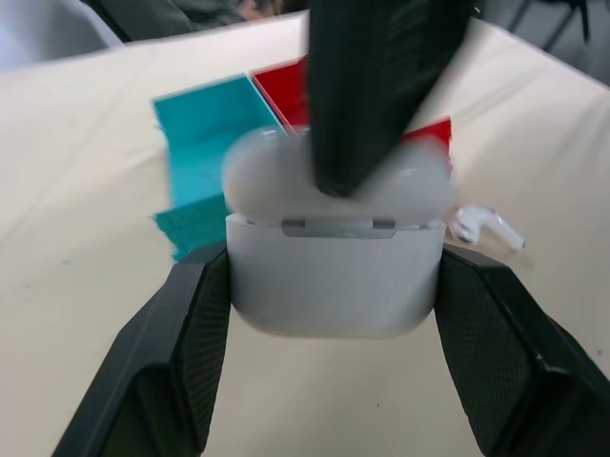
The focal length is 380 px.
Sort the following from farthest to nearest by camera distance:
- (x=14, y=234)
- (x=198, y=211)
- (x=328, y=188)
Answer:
(x=14, y=234), (x=198, y=211), (x=328, y=188)

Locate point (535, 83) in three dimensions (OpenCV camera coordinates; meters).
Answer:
(0.210, -0.136, 0.337)

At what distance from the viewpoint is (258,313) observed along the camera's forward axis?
3.46 inches

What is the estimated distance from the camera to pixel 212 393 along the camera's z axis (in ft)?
0.249

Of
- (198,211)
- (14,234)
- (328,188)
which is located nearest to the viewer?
(328,188)

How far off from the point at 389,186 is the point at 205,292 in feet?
0.139

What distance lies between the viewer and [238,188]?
0.079 m

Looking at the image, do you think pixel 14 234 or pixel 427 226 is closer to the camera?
pixel 427 226

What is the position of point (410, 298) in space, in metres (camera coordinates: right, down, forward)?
(0.024, 0.015, 0.085)

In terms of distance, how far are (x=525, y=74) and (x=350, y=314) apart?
371 millimetres

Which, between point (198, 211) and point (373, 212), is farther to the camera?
point (198, 211)

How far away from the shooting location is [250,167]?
0.077m

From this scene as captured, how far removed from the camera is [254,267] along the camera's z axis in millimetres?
85

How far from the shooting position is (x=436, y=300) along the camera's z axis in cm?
9.4

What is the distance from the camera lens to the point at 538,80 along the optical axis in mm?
338

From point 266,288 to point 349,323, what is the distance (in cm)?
2.0

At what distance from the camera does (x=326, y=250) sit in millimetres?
81

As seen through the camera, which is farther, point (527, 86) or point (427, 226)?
point (527, 86)

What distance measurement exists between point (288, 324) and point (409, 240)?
0.033 metres

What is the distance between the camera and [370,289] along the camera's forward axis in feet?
0.272

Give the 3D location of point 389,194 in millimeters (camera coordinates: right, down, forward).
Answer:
(17, -8, 77)

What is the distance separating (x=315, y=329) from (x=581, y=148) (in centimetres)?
27.5

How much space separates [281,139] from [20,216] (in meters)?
0.335
